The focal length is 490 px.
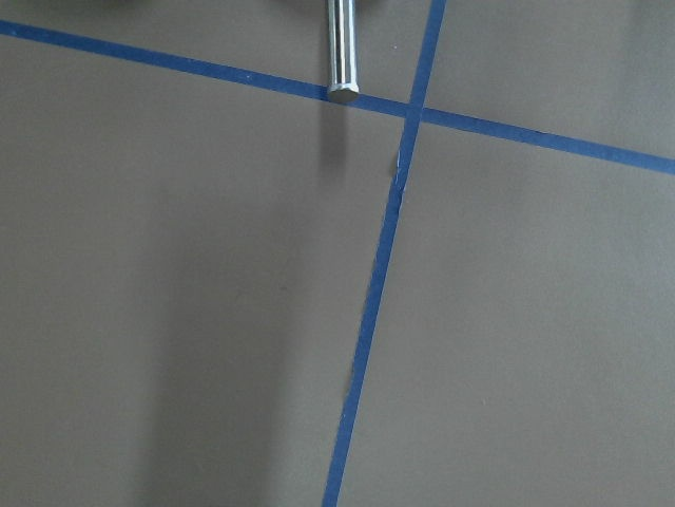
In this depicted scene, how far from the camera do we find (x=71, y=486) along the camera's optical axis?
0.338m

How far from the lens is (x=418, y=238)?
33.7 cm

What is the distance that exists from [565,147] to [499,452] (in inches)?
8.45

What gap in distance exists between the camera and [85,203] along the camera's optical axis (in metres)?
0.340

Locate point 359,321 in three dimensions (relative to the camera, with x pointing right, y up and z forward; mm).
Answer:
(14, -48, 337)

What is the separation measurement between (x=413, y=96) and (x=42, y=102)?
26.0 cm

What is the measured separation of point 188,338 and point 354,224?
0.140 m

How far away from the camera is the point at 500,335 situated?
335mm

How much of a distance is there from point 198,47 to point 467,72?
18.8 centimetres

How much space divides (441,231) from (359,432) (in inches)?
5.88

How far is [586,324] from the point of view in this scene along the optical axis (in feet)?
1.099

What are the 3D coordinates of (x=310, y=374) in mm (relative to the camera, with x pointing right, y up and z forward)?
(-19, -85, 337)

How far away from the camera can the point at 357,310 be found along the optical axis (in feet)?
1.105

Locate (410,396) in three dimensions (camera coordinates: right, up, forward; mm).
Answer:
(50, -100, 336)

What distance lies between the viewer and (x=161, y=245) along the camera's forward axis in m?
0.339

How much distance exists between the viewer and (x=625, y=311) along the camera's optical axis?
1.098ft

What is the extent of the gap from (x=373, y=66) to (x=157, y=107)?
15.3 centimetres

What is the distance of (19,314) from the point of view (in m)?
0.340
